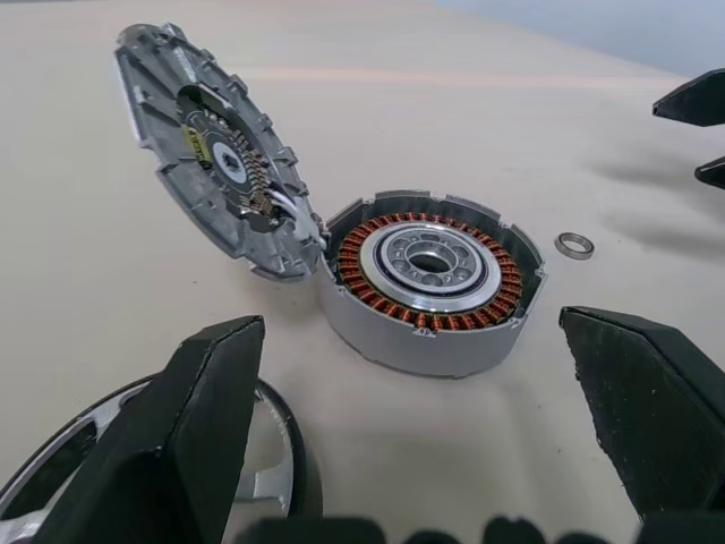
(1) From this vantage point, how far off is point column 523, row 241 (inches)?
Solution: Approximately 7.2 in.
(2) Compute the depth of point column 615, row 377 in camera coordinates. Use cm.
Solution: Approximately 8.3 cm.
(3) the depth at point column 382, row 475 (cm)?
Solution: Approximately 13.3 cm.
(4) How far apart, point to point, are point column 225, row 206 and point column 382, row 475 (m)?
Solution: Approximately 0.092 m.
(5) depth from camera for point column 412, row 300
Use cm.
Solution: Approximately 15.5 cm.
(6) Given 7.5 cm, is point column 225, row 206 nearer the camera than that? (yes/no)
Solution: No.
